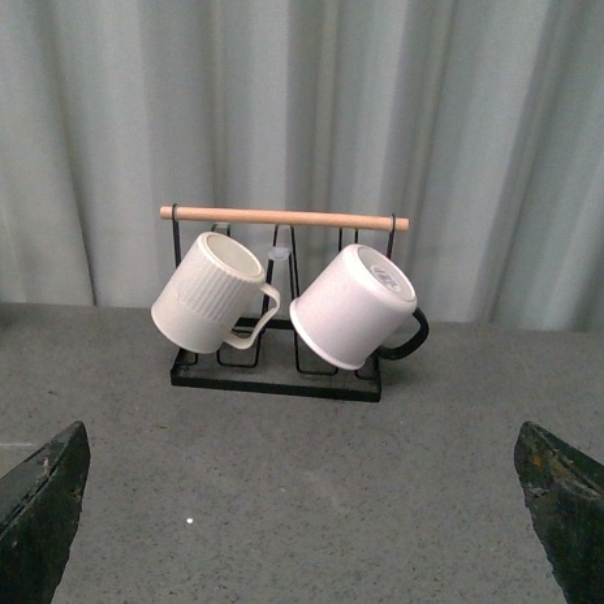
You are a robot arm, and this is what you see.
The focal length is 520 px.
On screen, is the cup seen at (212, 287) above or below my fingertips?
above
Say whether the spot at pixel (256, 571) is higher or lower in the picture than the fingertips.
lower
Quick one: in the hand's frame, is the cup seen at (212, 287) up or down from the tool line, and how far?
down: 14.4 cm
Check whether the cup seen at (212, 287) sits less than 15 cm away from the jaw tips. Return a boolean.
false
